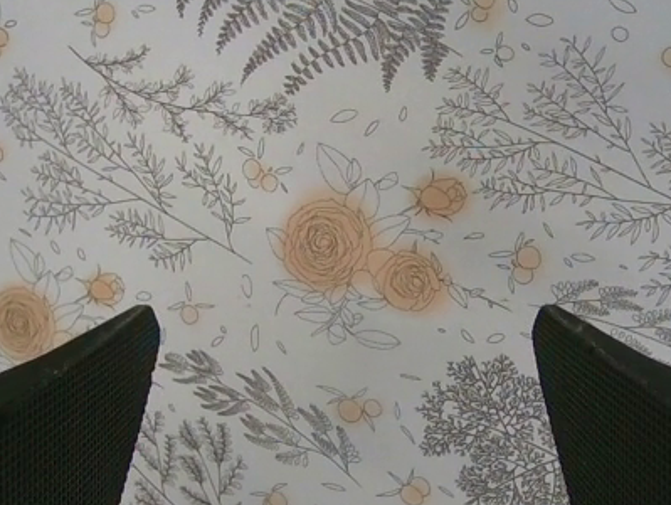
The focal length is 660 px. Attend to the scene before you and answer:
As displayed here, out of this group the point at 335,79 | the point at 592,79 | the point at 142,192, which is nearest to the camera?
the point at 592,79

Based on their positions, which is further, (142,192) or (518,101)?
(142,192)

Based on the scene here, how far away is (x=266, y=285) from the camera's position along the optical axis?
1.015 ft

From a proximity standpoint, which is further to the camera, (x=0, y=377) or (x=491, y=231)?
(x=491, y=231)

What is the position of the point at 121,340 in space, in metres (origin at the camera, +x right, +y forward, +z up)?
(-0.041, 0.127, -0.017)

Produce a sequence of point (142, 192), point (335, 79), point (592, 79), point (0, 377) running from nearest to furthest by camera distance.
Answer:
1. point (0, 377)
2. point (592, 79)
3. point (335, 79)
4. point (142, 192)

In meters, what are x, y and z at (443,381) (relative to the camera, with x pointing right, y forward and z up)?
(0.048, 0.293, -0.057)

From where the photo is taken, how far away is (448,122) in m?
0.279

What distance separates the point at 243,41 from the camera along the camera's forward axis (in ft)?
0.977

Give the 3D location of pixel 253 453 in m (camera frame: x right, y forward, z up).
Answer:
(-0.040, 0.322, -0.097)

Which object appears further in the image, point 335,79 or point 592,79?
point 335,79

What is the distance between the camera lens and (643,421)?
0.306 ft

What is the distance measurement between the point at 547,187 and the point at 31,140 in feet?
0.821

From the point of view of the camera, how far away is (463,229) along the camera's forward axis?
28.3 cm

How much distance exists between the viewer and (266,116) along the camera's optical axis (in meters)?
0.299

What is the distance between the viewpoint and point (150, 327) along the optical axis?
0.480 feet

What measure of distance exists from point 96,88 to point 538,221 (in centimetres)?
21.6

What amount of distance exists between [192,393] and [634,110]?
237 millimetres

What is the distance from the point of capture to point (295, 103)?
0.295 meters

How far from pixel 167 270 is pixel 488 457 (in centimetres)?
17.2

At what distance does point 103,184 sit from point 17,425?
0.253 metres

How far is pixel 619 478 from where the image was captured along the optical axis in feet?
0.334

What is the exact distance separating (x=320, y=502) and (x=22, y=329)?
0.177 metres
